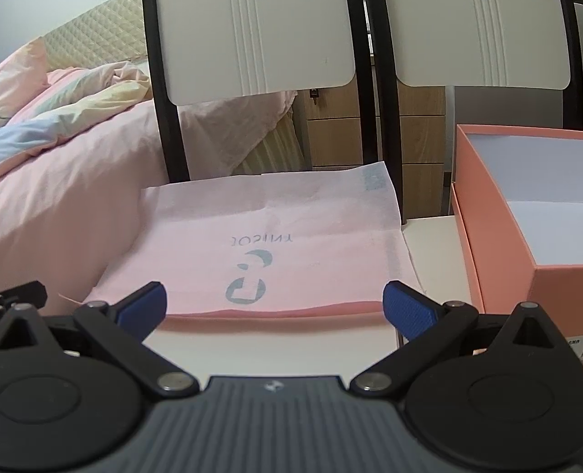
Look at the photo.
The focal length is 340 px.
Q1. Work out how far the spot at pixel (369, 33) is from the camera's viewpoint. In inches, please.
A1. 15.0 inches

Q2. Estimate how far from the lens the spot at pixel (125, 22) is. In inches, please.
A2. 46.5 inches

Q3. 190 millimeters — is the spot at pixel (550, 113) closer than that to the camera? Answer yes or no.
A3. No

